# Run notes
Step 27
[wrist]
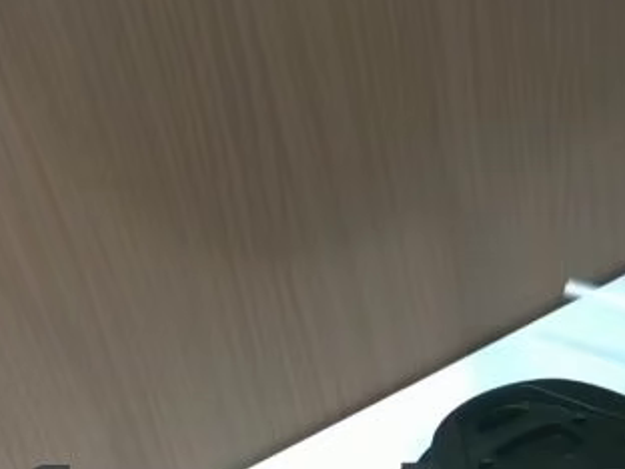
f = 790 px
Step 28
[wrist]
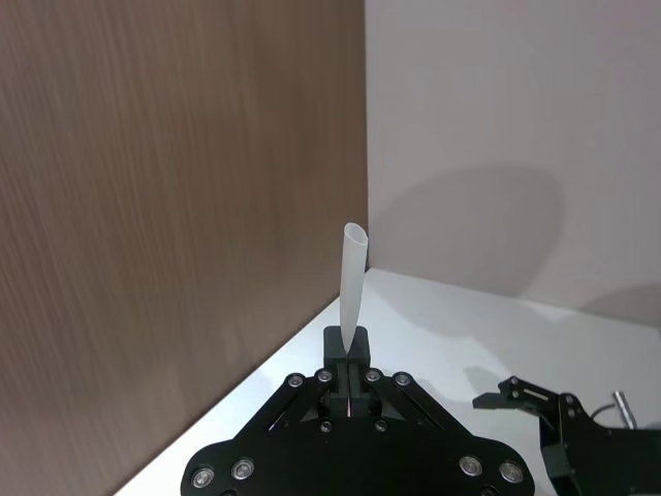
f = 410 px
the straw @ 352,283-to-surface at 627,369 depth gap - 0.387 metres.
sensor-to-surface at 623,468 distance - 0.274 metres.
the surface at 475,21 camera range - 0.588 metres.
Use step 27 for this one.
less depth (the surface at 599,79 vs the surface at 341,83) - The surface at 341,83.
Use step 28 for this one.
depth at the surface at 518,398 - 0.302 metres.
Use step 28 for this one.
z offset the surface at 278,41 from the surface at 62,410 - 0.150 metres.
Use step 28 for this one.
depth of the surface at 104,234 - 0.365 metres.
